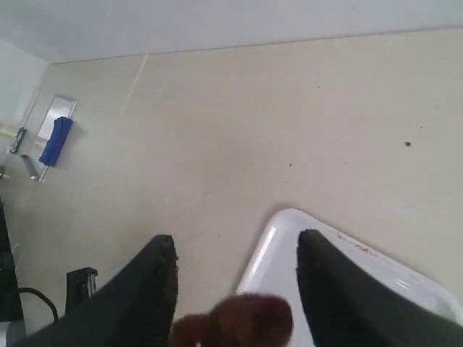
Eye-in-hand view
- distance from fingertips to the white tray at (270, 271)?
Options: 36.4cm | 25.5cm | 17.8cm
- 25.5cm
